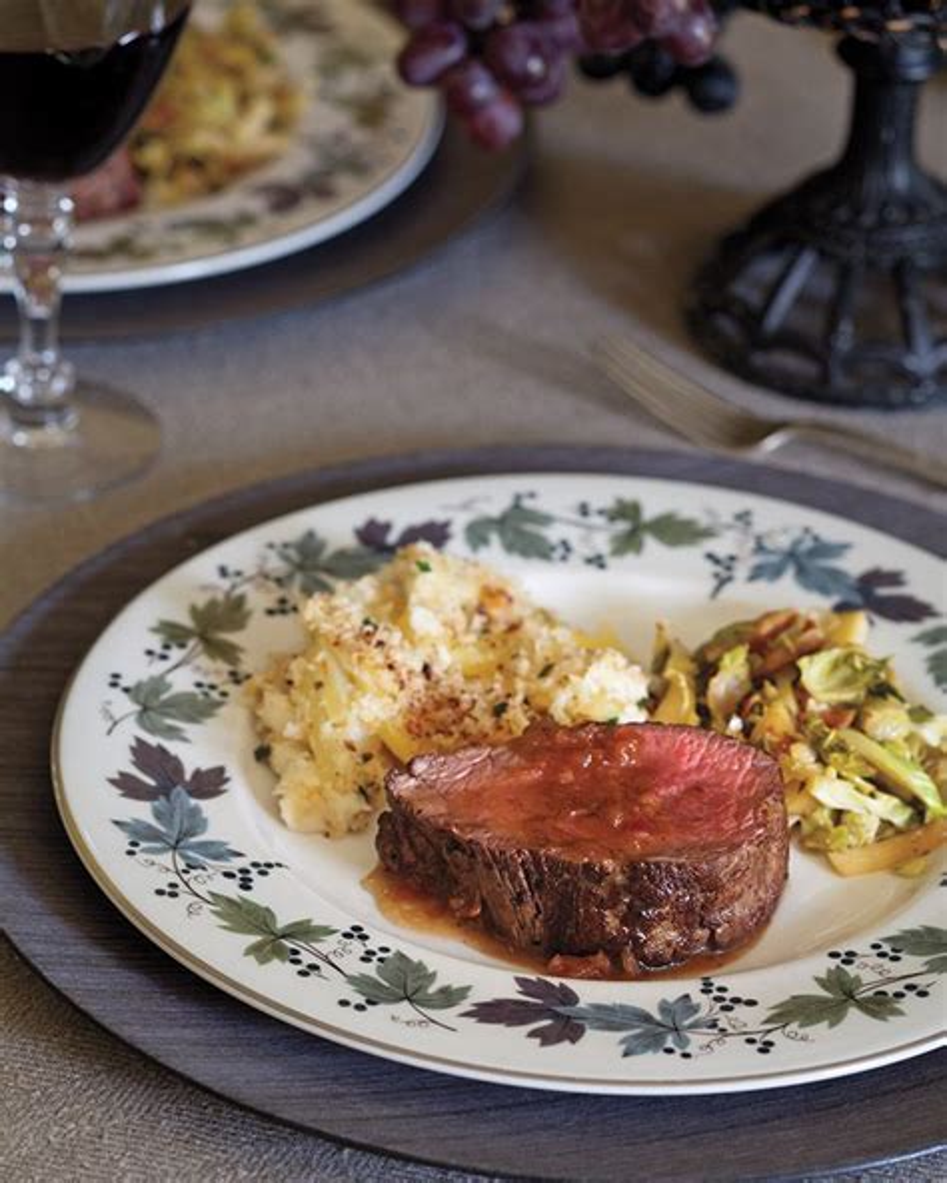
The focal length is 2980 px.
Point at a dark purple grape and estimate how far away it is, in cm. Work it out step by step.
Location: (520, 54)
Opposite edges: (486, 40), (550, 68)
Span in the image = sqrt((550 - 486)**2 + (68 - 40)**2) = 70 px
Physical span ~ 2.3 cm
Distance = focal length * physical span / span in the image = 2980 * 2.3 / 70 = 97.9 cm
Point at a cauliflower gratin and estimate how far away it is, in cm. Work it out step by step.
Location: (420, 680)
Opposite edges: (260, 732), (616, 648)
Span in the image = sqrt((616 - 260)**2 + (732 - 648)**2) = 366 px
Physical span ~ 9.6 cm
Distance = focal length * physical span / span in the image = 2980 * 9.6 / 366 = 78.2 cm
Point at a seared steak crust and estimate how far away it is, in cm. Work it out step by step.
Location: (598, 876)
Opposite edges: (378, 836), (786, 864)
Span in the image = sqrt((786 - 378)**2 + (864 - 836)**2) = 409 px
Physical span ~ 10.0 cm
Distance = focal length * physical span / span in the image = 2980 * 10.0 / 409 = 72.9 cm
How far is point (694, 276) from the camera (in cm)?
106.5
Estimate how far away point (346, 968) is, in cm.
70.6
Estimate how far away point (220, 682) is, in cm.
80.8
